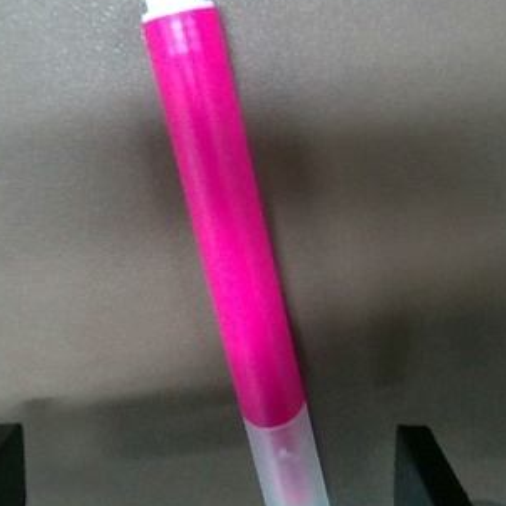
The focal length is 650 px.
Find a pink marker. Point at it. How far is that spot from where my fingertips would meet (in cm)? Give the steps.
Where the fingertips would meet: at (210, 442), depth ≈ 16.4 cm
Pink marker: at (181, 22), depth ≈ 12.5 cm
Ahead = object depth - fingertip depth = 12.5 - 16.4 = -3.9 cm
Right of the fingertips ≈ -0.3 cm
Down from the fingertips ≈ -9.6 cm
Total distance = sqrt(ahead^2 + right^2 + down^2) = sqrt((-3.9)^2 + (-0.3)^2 + (-9.6)^2) = 10.4 cm
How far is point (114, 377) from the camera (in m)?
0.154
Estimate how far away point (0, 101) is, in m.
0.139
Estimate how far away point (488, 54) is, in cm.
13.7
